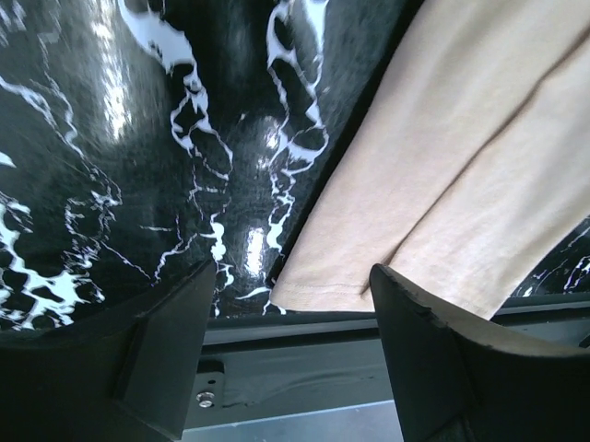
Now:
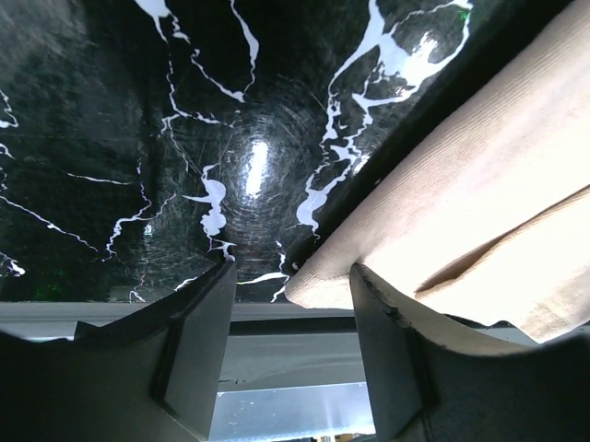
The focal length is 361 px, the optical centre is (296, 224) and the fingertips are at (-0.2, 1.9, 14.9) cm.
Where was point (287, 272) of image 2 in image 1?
[269, 286]
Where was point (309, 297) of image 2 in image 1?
[284, 299]
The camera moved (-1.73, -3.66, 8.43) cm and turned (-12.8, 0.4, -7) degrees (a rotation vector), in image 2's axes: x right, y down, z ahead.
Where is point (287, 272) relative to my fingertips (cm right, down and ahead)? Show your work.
Match in image 1: (269, 286)
Lens distortion: small
Without the rotation = (269, 286) rotated by (12.8, -0.4, 7) degrees = (264, 201)
Parallax in y = 201 − 272 = -71 px
Pixels from centre = 201 − 224 = -23 px
Depth = (focal length × move down − pixels from centre × move ahead) ÷ parallax = (361 × (-3.66) − (-23) × 8.43) ÷ (-71) = (-1321.26 − (-193.89)) ÷ (-71) = -1127.37 ÷ (-71) = 15.9 cm
Right of the camera = (x − centre x) × depth ÷ focal length = (287 − 296) × 15.9 ÷ 361 = -0.4 cm
Down from the camera = (y − centre y) × depth ÷ focal length = (272 − 224) × 15.9 ÷ 361 = 2.1 cm
From the fingertips = (right, down, depth) − fingertips = (-0.4, 2.1, 15.9) − (-0.2, 1.9, 14.9) = (-0.2, 0.2, 1.0) cm
Between the fingers? yes
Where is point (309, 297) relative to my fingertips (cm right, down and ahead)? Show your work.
Match in image 1: (284, 299)
Lens distortion: small
Without the rotation = (284, 299) rotated by (12.8, -0.4, 7) degrees = (278, 215)
Parallax in y = 215 − 297 = -82 px
Pixels from centre = 215 − 224 = -9 px
Depth = (focal length × move down − pixels from centre × move ahead) ÷ parallax = (361 × (-3.66) − (-9) × 8.43) ÷ (-82) = (-1321.26 − (-75.87)) ÷ (-82) = -1245.39 ÷ (-82) = 15.2 cm
Right of the camera = (x − centre x) × depth ÷ focal length = (309 − 296) × 15.2 ÷ 361 = 0.5 cm
Down from the camera = (y − centre y) × depth ÷ focal length = (297 − 224) × 15.2 ÷ 361 = 3.1 cm
From the fingertips = (right, down, depth) − fingertips = (0.5, 3.1, 15.2) − (-0.2, 1.9, 14.9) = (0.7, 1.2, 0.3) cm
Between the fingers? yes
